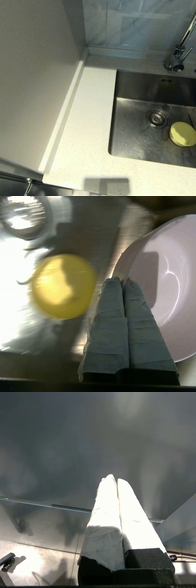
[request] In this picture, how far from the camera is the surface at (17, 365), in mm? Tell me briefly.
[reply] The surface at (17, 365) sits 360 millimeters from the camera.
[request] Tell me if the surface at (171, 213) is beyond 700 millimeters from the camera. Write 1 for yes and 0 for no.
[reply] 0
[request] In this picture, how far from the camera is the surface at (188, 370), in mm? Tell me briefly.
[reply] Relative to the camera, the surface at (188, 370) sits at a depth of 230 millimeters.
[request] what depth is the surface at (5, 359) at
Answer in mm. Tell me briefly.
[reply] The distance from the camera to the surface at (5, 359) is 352 millimeters.
[request] How far off is the surface at (17, 365) from the surface at (188, 370), in mm? Tell me briefly.
[reply] distance from the surface at (188, 370) to the surface at (17, 365) is roughly 316 millimeters
[request] Can you measure the surface at (171, 213) to the surface at (5, 359), in mm? Tell me briefly.
[reply] Going straight from the surface at (171, 213) to the surface at (5, 359) covers 431 millimeters.
